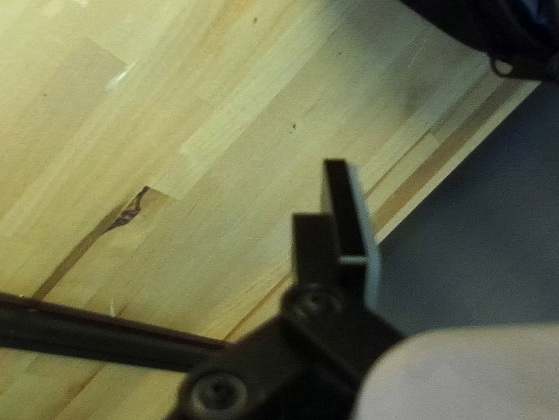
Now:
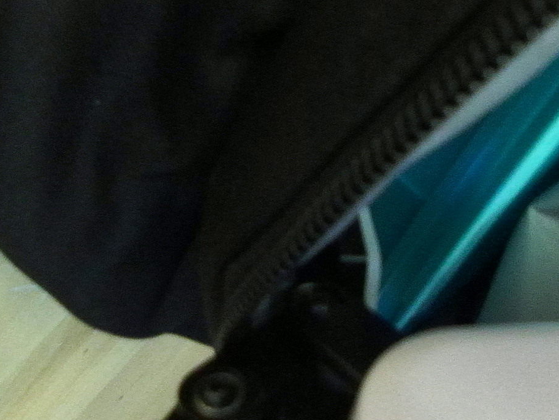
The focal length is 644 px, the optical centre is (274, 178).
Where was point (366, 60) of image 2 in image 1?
moved
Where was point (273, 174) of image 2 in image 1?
moved
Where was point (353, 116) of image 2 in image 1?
moved
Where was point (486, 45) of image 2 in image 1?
moved
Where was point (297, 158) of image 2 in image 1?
moved
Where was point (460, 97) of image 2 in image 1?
moved
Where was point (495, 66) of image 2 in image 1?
moved
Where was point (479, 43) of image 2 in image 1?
moved
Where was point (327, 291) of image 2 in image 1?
on the gripper
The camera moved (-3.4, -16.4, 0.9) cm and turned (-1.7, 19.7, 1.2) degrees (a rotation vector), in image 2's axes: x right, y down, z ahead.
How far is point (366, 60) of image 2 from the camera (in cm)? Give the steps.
Same point in image 1: it moved, so can't triangulate
Depth by eye ≈ 9.8 cm
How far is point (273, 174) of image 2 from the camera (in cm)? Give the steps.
Same point in image 1: it moved, so can't triangulate
Depth by eye ≈ 11.4 cm
